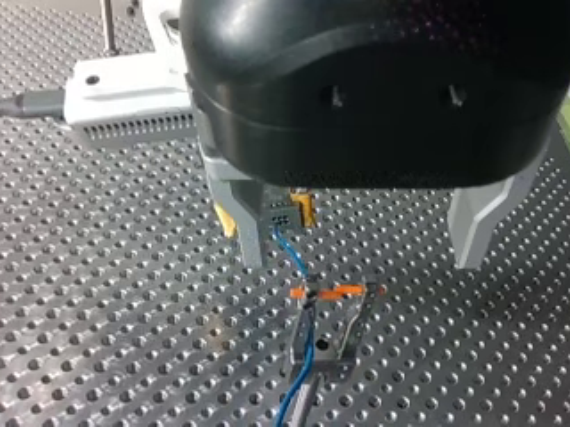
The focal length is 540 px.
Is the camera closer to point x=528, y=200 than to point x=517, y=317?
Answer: No
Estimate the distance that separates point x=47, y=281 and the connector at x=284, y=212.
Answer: About 0.182 meters
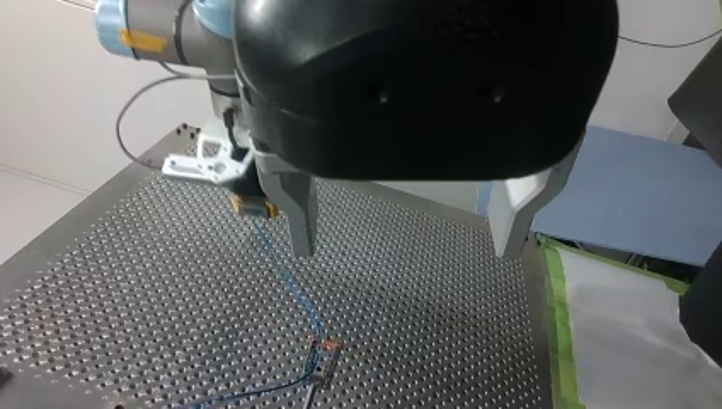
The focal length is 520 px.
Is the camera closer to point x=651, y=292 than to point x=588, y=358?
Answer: No
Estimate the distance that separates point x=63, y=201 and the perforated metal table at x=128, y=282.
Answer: About 1.356 meters
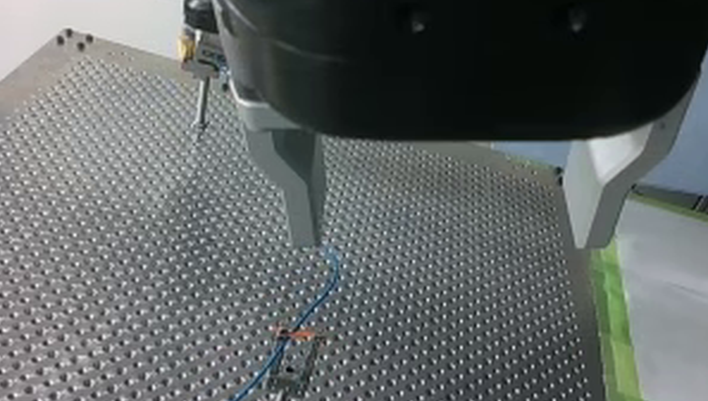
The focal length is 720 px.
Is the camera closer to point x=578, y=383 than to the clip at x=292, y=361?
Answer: No
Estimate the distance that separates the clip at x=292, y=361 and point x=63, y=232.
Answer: About 0.355 meters
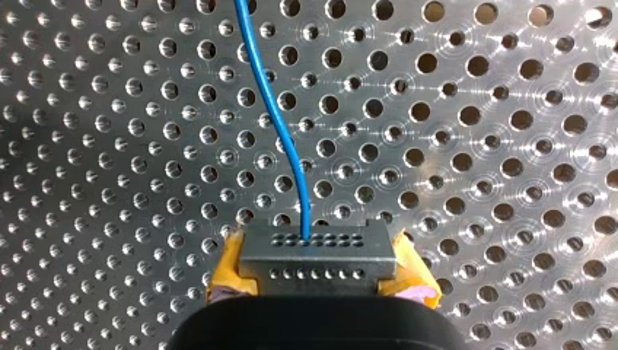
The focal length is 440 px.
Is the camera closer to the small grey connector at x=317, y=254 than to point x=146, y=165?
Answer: Yes
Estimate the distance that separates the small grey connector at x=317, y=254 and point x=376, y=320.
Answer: About 0.041 meters
